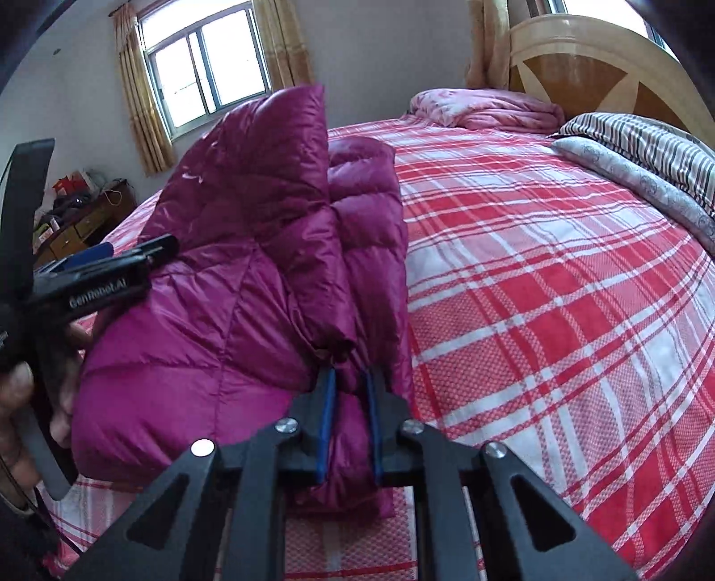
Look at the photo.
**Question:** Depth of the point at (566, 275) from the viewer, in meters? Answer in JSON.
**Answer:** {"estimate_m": 0.167}

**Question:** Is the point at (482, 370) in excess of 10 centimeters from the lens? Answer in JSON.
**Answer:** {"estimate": true}

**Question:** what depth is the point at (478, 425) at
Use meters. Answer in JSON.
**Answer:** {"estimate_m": 0.113}

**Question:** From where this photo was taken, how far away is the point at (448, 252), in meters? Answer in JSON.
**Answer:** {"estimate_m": 0.219}

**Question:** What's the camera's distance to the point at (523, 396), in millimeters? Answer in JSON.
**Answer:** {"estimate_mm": 116}

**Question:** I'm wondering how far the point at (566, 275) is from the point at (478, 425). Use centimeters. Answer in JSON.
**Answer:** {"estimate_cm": 14.8}

